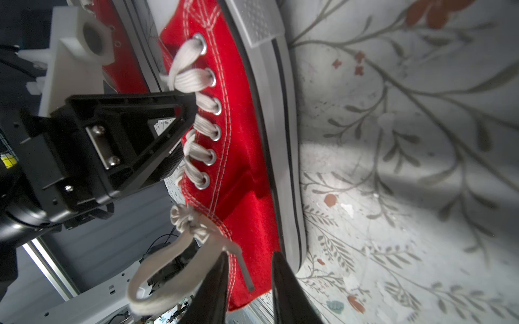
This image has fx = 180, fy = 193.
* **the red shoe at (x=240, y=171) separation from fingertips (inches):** 1.9
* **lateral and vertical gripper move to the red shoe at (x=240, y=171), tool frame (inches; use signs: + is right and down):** -0.3, -1.2
